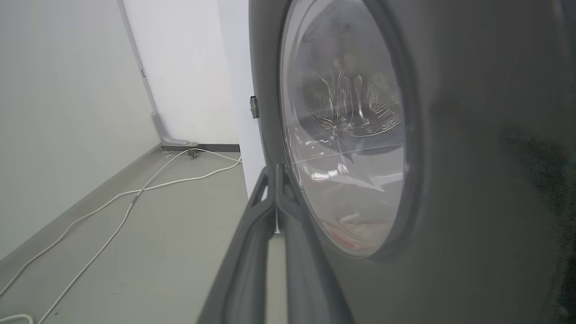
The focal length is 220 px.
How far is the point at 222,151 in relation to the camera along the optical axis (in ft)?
4.247

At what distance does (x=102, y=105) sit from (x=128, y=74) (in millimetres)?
210

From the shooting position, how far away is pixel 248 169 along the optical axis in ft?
1.951

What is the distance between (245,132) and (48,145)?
744mm

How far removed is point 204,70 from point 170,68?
0.594 ft

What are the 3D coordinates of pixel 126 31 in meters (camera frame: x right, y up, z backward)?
(-0.736, 0.577, -0.982)

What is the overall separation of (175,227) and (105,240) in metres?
0.245

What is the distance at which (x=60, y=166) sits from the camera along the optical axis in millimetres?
765

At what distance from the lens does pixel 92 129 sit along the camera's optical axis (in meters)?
0.875

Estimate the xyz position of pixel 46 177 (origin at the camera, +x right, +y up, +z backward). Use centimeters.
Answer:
(-82.6, -7.5, -71.8)

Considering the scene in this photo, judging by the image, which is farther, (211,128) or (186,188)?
(211,128)

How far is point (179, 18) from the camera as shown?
0.949m

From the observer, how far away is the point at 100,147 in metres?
0.910

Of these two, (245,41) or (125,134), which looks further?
(125,134)

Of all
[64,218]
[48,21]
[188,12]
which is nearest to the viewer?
[48,21]

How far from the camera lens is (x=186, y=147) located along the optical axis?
1281 millimetres

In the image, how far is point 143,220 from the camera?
0.846m

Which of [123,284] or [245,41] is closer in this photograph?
[245,41]

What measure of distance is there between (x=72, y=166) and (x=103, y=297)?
1.683 ft

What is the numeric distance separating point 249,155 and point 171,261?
43.8 cm

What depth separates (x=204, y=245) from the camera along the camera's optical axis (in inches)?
28.55

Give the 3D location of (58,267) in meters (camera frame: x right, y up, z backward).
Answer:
(-0.743, -0.365, -0.674)

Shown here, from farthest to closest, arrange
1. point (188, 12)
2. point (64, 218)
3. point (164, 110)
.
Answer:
point (164, 110) → point (188, 12) → point (64, 218)
